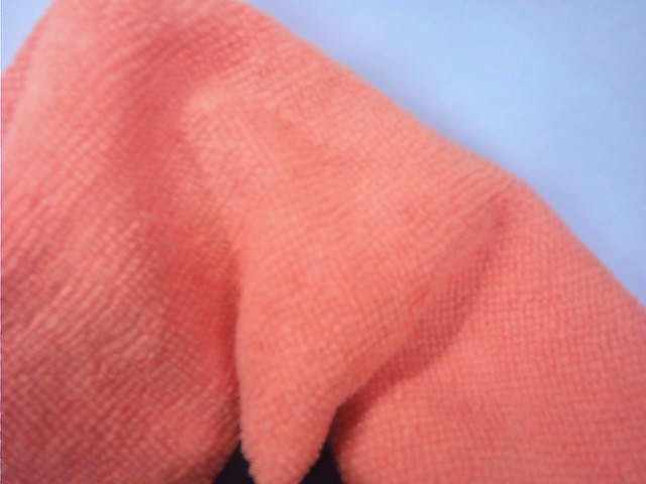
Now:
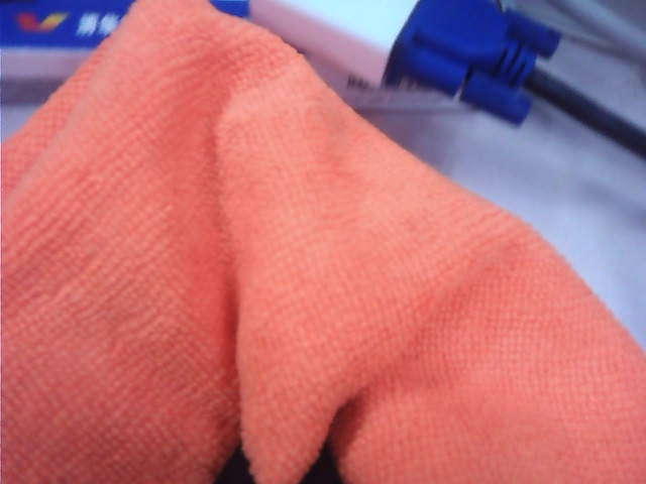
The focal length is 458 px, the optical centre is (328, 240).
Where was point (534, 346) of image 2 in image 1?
moved
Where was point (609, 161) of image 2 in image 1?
out of view
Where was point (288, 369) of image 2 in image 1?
moved
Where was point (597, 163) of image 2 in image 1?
out of view
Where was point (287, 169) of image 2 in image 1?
moved
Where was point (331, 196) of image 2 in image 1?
moved
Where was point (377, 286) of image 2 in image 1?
moved
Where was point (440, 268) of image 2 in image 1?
moved
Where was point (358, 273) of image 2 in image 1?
moved
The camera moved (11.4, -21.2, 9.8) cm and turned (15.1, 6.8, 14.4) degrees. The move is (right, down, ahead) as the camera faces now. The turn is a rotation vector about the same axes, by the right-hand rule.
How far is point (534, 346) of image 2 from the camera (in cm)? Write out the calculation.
In image 1: it moved, so can't triangulate
Estimated depth ≈ 9.8 cm
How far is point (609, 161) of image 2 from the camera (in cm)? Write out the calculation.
In image 1: out of view, so can't triangulate
Estimated depth ≈ 14.8 cm
